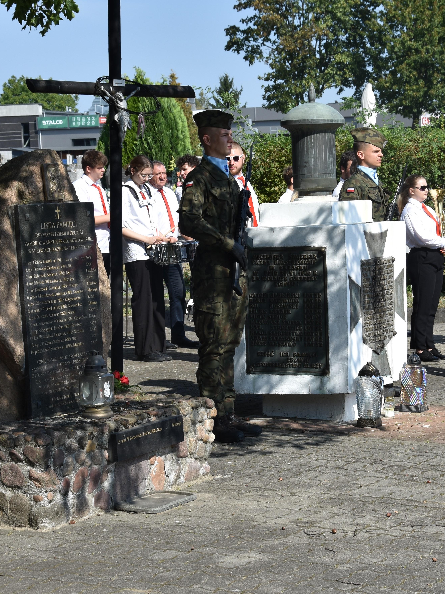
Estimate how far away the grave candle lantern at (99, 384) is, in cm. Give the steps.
Edge pixels: (95, 350), (96, 418)
Physical span ≈ 39.9 cm
Span in the image = √((96 − 95)² + (418 − 350)²) = 68 px
Focal length ≈ 990 px
Depth = focal length × physical span ÷ span in the image = 990 × 39.9 ÷ 68 = 580.9 cm
